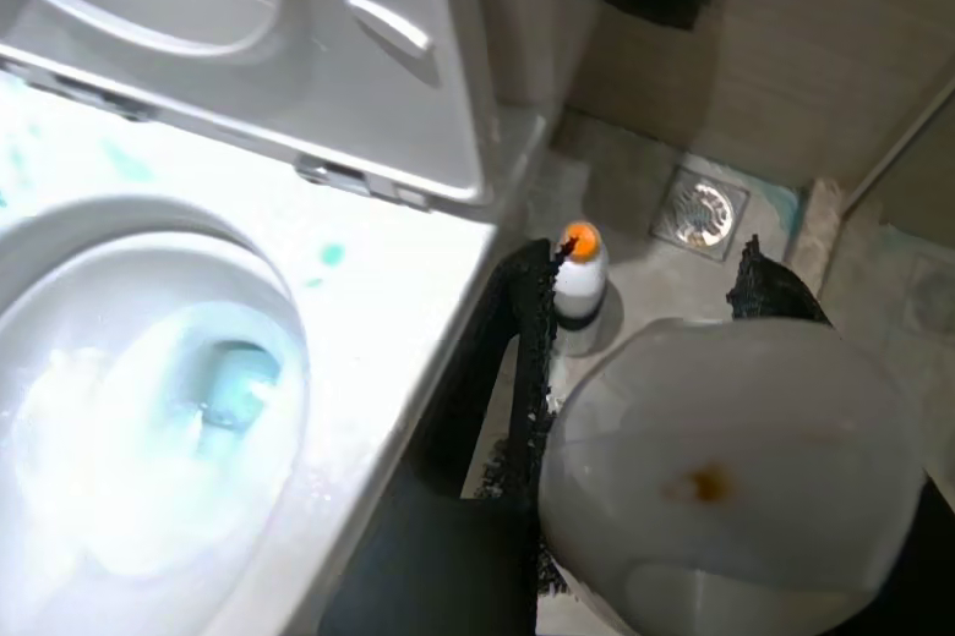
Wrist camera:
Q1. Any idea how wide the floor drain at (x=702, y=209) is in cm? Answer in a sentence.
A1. The floor drain at (x=702, y=209) is roughly 9.8 cm across.

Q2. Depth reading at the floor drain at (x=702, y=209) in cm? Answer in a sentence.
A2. The camera sees the floor drain at (x=702, y=209) at a depth of 99.6 cm.

